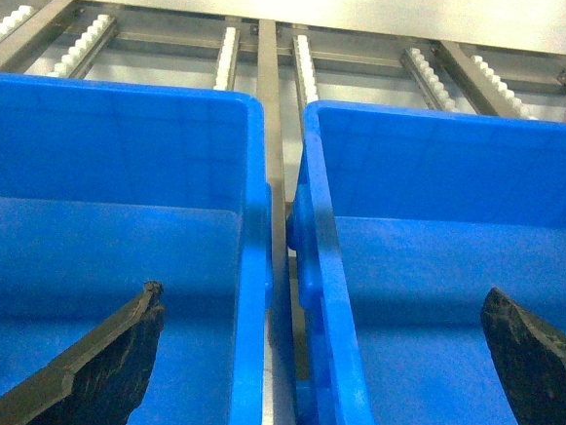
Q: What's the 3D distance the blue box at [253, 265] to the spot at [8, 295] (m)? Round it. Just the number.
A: 0.29
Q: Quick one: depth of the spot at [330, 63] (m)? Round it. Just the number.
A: 0.96
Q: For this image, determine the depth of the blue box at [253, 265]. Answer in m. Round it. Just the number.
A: 0.25
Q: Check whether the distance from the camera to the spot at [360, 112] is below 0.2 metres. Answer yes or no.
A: no
